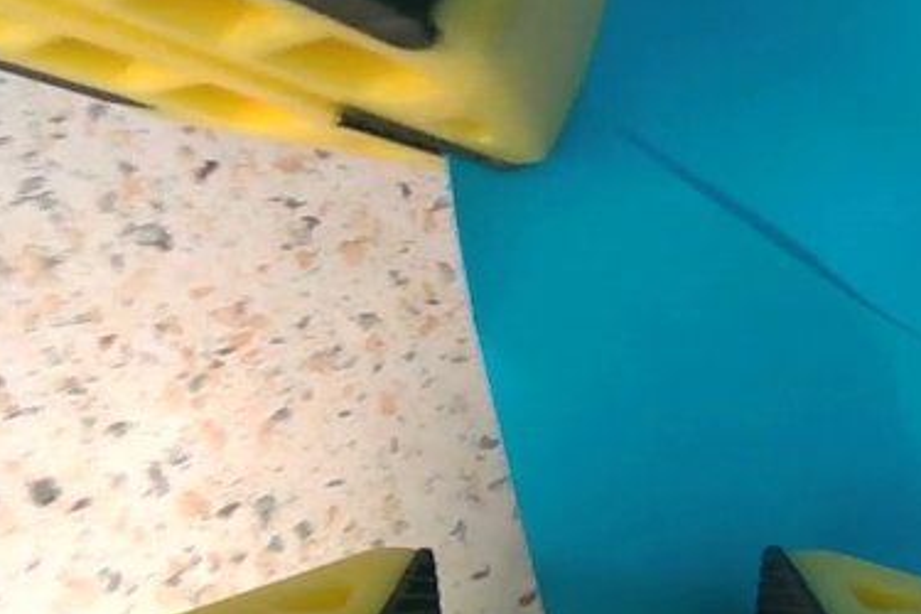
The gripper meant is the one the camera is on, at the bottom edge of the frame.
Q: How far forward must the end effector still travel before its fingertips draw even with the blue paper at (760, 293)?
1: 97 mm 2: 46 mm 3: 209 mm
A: 2
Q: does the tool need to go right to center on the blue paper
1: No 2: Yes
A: 2
